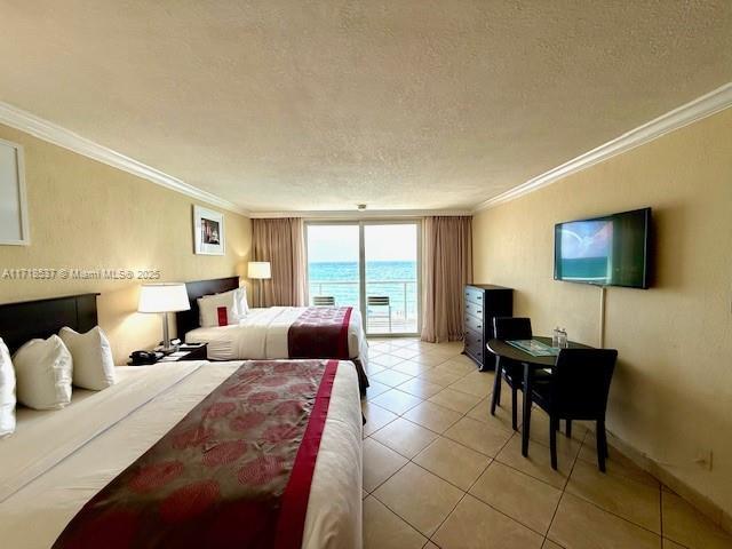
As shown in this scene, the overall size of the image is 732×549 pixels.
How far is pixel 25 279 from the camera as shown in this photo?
1.73 metres

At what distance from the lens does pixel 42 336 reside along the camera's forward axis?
69.4 inches

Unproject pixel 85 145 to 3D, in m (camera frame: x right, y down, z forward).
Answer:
(-2.06, -0.94, 2.06)

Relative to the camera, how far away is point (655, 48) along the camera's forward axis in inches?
47.2

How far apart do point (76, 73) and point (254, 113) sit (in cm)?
79

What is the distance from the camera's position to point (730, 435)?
1547mm

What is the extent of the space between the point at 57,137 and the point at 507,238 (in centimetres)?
456

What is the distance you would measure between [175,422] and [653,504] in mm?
2795

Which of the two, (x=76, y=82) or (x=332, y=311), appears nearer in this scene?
(x=76, y=82)

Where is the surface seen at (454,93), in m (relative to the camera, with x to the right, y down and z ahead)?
(0.48, -0.98, 1.51)

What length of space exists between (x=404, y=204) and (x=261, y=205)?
2250 mm

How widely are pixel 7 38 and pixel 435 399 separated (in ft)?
12.1

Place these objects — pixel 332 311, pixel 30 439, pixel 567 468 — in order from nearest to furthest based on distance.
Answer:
pixel 30 439, pixel 567 468, pixel 332 311

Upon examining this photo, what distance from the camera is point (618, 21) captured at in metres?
1.07

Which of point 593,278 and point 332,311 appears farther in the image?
point 332,311

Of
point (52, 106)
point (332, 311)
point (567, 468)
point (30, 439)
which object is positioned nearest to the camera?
point (30, 439)

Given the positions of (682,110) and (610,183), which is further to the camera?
(610,183)

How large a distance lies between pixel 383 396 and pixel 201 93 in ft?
9.87

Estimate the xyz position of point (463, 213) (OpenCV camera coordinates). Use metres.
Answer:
(1.75, -1.10, 5.03)

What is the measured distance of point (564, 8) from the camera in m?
1.01

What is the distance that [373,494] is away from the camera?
71.1 inches

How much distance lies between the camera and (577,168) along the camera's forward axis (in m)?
2.58

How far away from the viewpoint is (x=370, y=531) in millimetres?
1564
